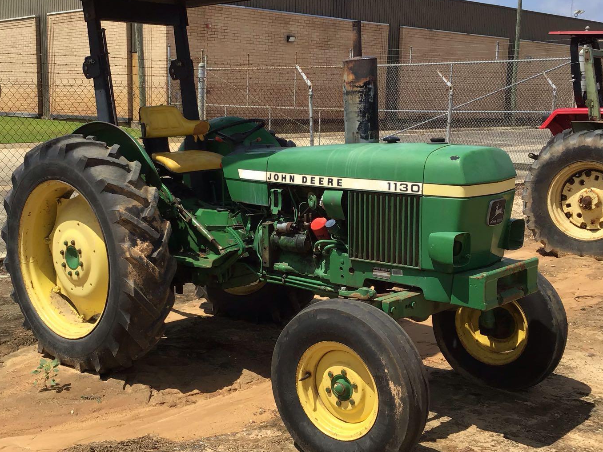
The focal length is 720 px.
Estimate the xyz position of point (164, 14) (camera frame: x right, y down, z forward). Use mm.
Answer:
(-980, -1513, 5095)

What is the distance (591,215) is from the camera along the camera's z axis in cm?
797

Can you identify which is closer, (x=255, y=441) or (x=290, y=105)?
(x=255, y=441)

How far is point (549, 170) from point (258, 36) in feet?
48.5

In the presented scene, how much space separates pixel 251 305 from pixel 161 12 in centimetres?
223

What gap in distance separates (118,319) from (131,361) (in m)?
0.35

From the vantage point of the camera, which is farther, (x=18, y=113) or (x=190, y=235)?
(x=18, y=113)

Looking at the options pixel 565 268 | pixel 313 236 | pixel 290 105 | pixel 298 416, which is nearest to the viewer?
pixel 298 416

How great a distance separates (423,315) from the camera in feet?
12.5

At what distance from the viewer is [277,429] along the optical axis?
3768mm

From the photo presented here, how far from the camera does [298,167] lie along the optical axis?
4197mm

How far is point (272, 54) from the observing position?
72.5ft

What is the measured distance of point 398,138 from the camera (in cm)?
439

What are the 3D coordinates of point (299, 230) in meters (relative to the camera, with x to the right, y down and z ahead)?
(-0.01, 0.02, 4.26)

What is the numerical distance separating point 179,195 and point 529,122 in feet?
86.9

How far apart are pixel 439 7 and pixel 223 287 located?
2763cm

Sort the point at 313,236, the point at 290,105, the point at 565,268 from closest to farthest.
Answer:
the point at 313,236, the point at 565,268, the point at 290,105

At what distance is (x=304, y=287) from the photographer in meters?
4.30

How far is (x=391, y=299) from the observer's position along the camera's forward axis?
361 cm

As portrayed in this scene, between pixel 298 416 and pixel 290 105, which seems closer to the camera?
pixel 298 416

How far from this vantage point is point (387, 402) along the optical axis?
3172 millimetres

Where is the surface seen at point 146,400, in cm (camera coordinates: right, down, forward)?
(-89, 100, 408)

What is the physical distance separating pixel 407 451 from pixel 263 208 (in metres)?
1.84
